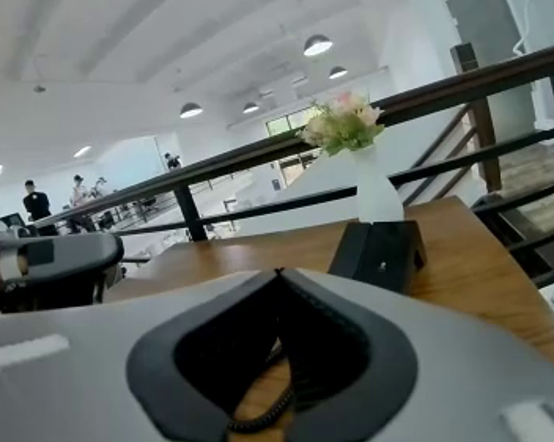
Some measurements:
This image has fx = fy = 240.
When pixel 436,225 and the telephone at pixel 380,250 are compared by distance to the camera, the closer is the telephone at pixel 380,250.
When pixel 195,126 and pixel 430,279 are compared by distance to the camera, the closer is pixel 430,279.
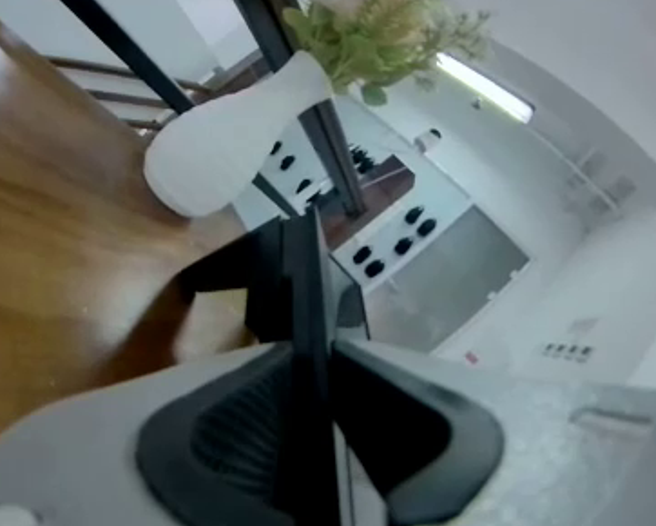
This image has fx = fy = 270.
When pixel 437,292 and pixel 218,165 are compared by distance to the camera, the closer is pixel 218,165.
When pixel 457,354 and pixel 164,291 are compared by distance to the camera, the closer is pixel 164,291.
